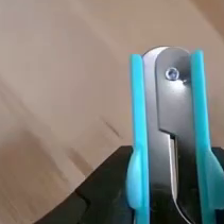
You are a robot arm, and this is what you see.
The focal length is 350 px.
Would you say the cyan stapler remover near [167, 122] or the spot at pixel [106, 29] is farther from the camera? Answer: spot at pixel [106, 29]
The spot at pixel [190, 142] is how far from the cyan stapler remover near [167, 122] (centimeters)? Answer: 0.9
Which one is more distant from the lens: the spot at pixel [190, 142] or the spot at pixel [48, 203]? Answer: spot at pixel [48, 203]
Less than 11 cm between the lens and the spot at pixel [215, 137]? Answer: no
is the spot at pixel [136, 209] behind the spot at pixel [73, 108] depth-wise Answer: no
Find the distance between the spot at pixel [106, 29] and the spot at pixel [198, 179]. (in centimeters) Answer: 9.1
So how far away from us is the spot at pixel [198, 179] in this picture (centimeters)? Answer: 9.5
